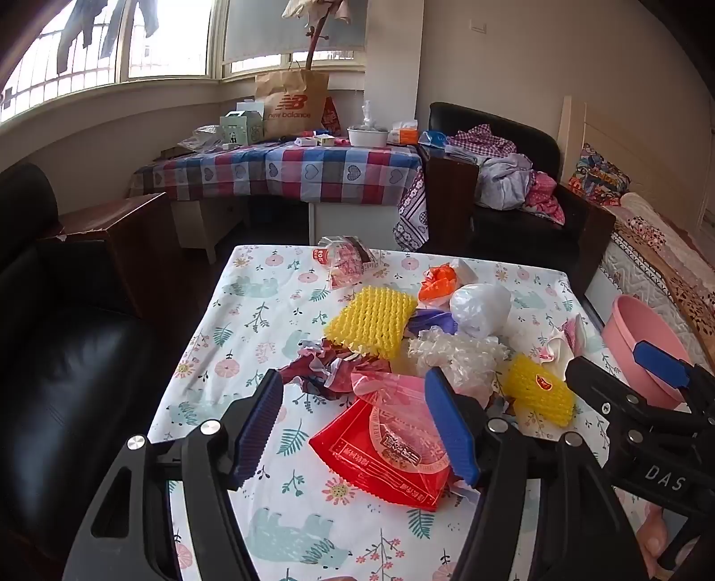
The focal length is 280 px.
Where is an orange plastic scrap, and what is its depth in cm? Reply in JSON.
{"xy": [440, 279], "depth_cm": 27.8}
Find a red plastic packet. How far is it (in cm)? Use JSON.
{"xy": [393, 458], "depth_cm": 15.7}
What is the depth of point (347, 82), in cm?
119.8
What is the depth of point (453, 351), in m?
0.176
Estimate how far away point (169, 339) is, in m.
0.521
